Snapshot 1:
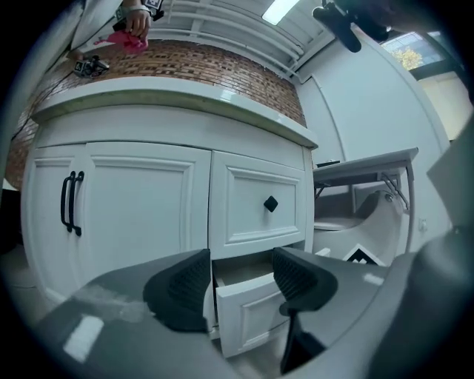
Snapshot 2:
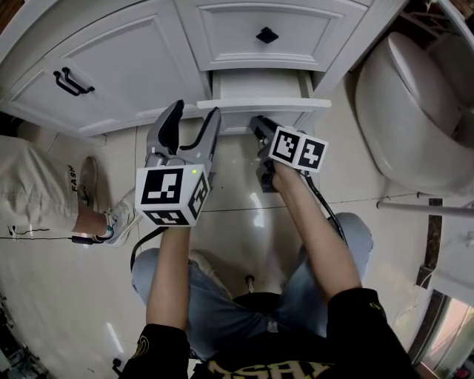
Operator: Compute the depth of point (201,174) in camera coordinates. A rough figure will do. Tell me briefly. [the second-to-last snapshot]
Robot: Roughly 20 cm from the viewpoint.
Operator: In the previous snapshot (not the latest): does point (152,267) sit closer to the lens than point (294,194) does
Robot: yes
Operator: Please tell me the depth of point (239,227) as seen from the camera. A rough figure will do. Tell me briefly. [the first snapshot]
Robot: About 23 cm from the camera.
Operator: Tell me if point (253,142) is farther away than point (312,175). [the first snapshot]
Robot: no
